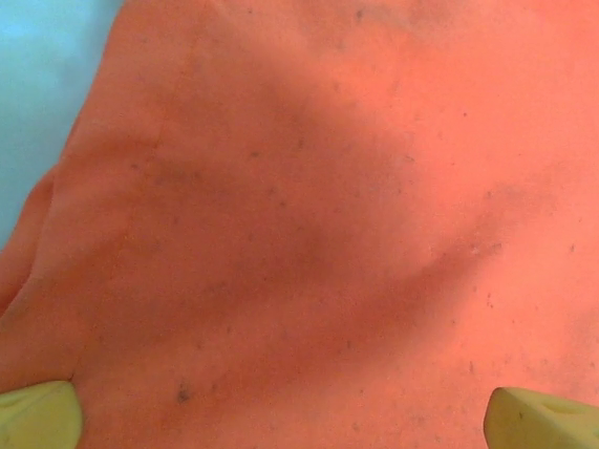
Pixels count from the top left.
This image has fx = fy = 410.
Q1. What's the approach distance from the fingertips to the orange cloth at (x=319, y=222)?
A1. It's 1.4 in.

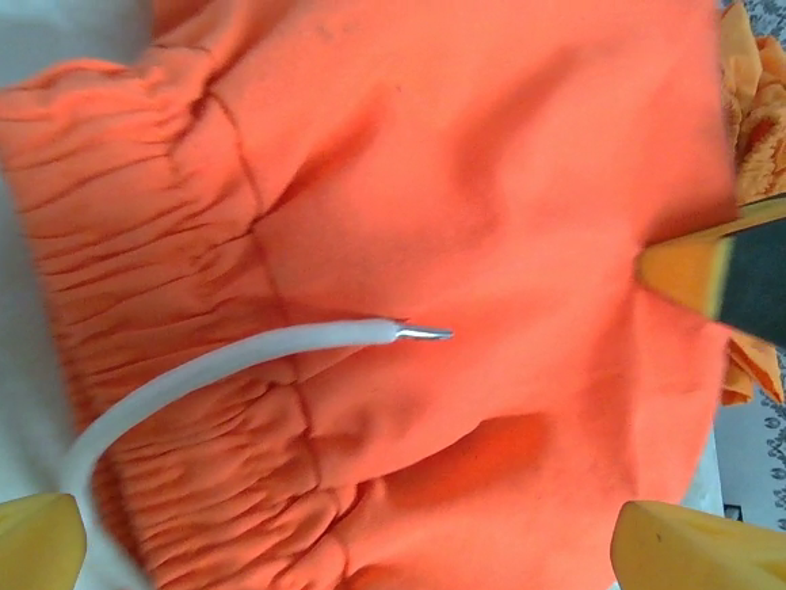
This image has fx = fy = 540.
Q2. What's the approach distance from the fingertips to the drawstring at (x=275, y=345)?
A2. It's 1.2 in.

